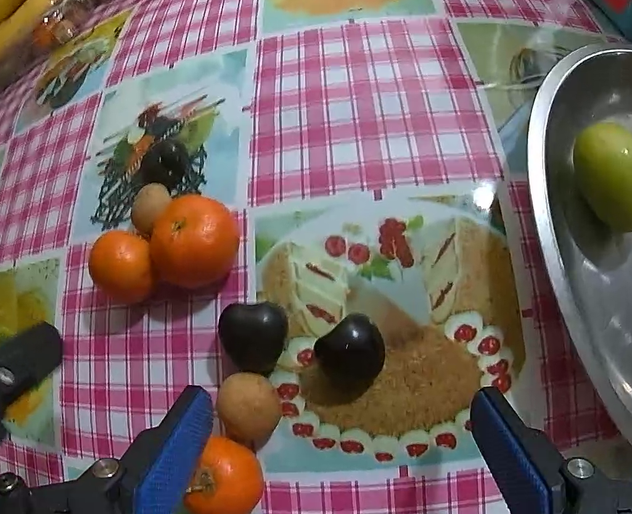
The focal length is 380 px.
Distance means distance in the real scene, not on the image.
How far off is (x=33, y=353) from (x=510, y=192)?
0.20 meters

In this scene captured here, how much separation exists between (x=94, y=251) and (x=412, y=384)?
0.15 meters

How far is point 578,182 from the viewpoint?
142mm

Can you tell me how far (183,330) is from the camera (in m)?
0.17

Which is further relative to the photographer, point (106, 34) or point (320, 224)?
point (106, 34)

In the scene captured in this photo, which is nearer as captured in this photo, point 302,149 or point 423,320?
point 423,320

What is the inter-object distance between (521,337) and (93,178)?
0.836ft

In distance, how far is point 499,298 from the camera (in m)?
0.14

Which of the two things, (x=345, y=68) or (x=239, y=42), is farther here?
(x=239, y=42)

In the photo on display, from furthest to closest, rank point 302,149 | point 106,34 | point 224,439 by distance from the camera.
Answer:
point 106,34 > point 302,149 > point 224,439

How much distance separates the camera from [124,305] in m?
0.18

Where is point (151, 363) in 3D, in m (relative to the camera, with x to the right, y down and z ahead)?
(-0.080, 0.050, 0.166)

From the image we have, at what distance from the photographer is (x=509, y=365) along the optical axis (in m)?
0.14

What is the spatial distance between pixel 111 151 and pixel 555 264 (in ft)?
0.82

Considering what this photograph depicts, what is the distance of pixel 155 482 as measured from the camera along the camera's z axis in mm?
70

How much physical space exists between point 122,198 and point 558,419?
0.25 meters

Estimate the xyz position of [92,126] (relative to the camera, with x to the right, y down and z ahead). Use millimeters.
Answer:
(-161, -96, 227)

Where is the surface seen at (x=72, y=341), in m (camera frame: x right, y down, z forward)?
(-0.139, 0.044, 0.179)

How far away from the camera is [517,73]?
177mm

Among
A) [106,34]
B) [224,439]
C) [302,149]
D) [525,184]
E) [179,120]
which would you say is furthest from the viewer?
[106,34]

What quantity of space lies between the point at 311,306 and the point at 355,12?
19.1 centimetres

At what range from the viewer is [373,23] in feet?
0.67

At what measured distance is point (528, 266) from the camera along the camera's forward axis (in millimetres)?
147
